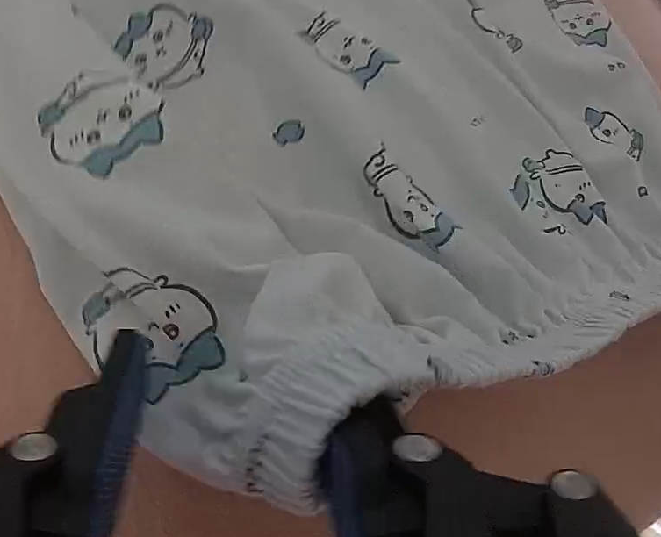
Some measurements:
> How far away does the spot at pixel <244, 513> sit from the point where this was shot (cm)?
Somewhere near 13.6 cm.
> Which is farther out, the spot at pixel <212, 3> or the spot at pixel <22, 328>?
The spot at pixel <212, 3> is further.
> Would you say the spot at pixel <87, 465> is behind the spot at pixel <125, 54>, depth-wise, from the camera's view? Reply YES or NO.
NO
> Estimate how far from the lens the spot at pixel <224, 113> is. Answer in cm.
Somewhere near 16.3 cm.
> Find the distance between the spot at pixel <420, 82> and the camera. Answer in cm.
Estimated at 18.9 cm.
